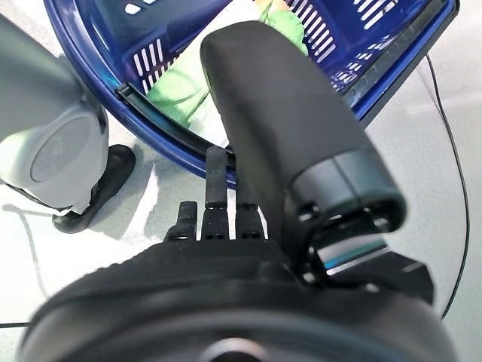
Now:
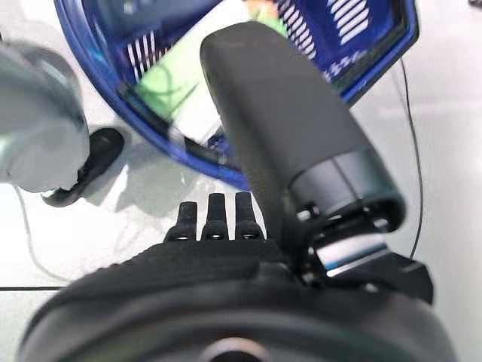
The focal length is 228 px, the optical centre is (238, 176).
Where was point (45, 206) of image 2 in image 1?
[55, 232]
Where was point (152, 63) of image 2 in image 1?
[161, 74]
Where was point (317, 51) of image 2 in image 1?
[335, 46]
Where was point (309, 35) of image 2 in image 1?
[326, 29]
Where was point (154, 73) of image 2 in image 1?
[163, 82]
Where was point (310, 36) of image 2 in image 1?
[327, 30]
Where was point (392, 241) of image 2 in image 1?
[437, 251]
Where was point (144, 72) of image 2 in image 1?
[154, 83]
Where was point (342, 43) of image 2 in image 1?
[367, 31]
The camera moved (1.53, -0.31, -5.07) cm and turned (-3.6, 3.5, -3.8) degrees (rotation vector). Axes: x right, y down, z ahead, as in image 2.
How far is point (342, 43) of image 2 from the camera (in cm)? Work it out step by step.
Same point in image 1: (367, 31)
Lens distortion: small
Without the rotation = (367, 31) rotated by (3.6, -3.5, 3.8) degrees = (364, 24)
Disparity in x = 364 - 342 = 22 px
Pixels from centre = 364 - 238 = 126 px
Depth = (focal length * move right - pixels from centre * move ahead) / disparity = (228 * 1.53 - 126 * (-5.07)) / 22 = (348.84 - (-638.82)) / 22 = 987.66 / 22 = 44.9 cm
